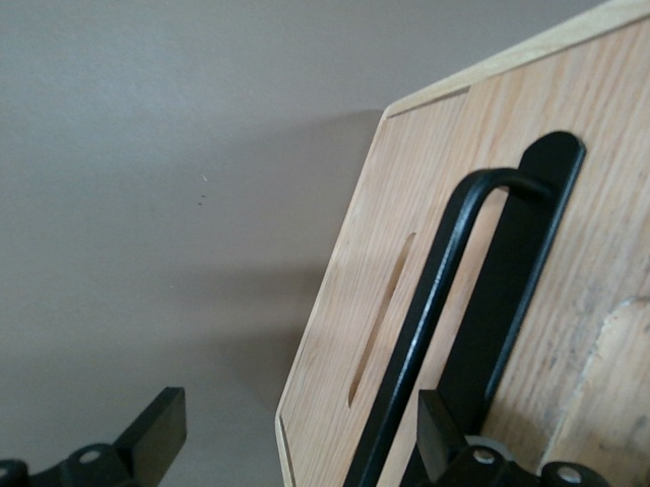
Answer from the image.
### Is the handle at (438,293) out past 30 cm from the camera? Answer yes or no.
no

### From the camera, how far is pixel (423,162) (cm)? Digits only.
25.7

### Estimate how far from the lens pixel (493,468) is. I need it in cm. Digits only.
9.7

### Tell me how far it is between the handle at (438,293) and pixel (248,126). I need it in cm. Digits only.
27.5

